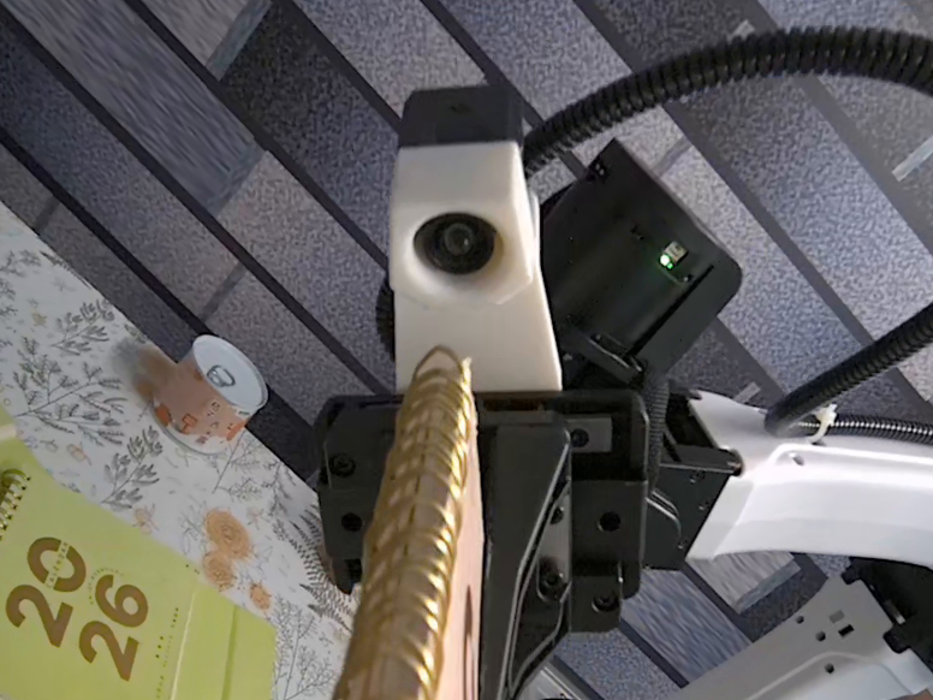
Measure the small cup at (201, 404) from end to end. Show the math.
True size ~ 8.8 cm
Edges: (174, 436), (243, 355)
Size in pixels = sqrt((243 - 174)**2 + (436 - 355)**2) = 106 px
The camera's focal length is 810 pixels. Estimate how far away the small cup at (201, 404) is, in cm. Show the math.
Distance = focal length * true size / size in pixels = 810 * 8.8 / 106 = 67.2 cm
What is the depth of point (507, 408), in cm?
24.0
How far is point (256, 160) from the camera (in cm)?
73.9
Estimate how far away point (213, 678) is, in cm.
53.8
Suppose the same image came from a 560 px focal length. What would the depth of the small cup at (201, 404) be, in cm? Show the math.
Distance = focal length * true size / size in pixels = 560 * 8.8 / 106 = 46.5 cm
